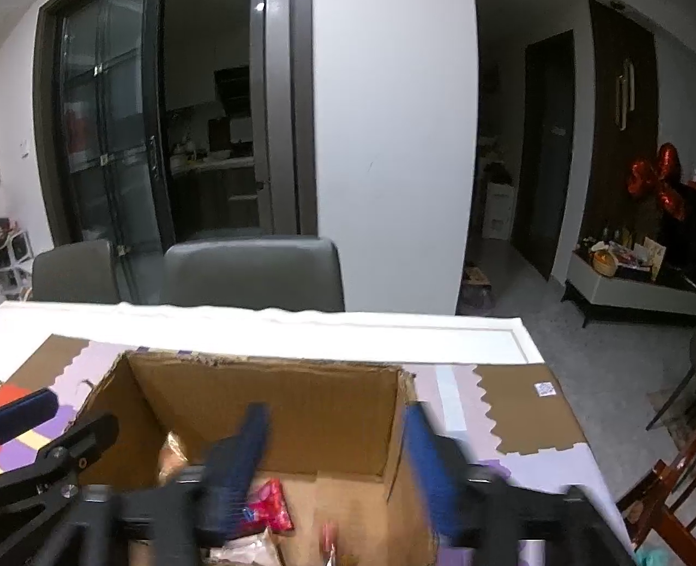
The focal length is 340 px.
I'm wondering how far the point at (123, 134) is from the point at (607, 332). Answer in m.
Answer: Around 3.11 m
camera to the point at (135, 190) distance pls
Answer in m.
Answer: Around 1.41 m
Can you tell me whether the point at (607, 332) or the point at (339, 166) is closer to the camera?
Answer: The point at (339, 166)
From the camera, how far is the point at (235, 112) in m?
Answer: Around 3.13 m
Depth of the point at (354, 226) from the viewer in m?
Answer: Around 1.31 m
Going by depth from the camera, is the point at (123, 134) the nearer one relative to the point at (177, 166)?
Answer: Yes
